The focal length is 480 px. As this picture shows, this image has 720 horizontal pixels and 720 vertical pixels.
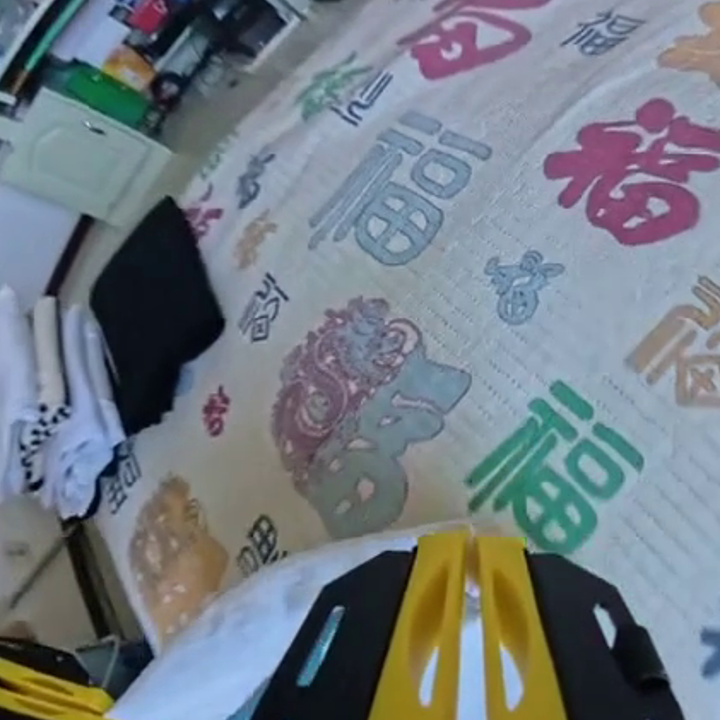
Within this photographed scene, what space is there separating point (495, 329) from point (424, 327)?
5.3 cm

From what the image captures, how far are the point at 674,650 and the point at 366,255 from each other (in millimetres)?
355

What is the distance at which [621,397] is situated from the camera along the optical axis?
0.810ft

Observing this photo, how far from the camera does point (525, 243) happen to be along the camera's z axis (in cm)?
32.1

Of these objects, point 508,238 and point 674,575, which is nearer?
point 674,575

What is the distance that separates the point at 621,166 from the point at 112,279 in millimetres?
590

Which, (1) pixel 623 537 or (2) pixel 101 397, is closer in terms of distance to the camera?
(1) pixel 623 537

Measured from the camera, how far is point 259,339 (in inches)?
18.01

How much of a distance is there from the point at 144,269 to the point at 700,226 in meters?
0.56

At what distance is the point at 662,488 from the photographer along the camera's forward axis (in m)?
0.21

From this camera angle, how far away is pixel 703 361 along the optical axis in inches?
8.85

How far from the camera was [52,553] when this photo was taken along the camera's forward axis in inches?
58.97

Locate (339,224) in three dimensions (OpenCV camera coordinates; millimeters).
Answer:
(-21, -118, 435)

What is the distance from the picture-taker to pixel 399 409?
33.7cm

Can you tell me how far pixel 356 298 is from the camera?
395 millimetres

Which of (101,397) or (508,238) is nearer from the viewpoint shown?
(508,238)

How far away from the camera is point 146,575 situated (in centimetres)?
49.6

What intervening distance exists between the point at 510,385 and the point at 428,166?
0.21m

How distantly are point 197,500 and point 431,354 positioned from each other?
0.28m

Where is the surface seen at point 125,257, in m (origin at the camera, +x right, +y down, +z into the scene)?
(-0.305, -0.151, 0.629)

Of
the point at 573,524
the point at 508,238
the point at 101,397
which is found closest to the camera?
the point at 573,524

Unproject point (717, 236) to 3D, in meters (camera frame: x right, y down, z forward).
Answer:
(0.201, -0.092, 0.244)

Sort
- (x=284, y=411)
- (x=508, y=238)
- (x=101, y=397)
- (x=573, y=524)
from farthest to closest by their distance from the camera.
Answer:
(x=101, y=397)
(x=284, y=411)
(x=508, y=238)
(x=573, y=524)
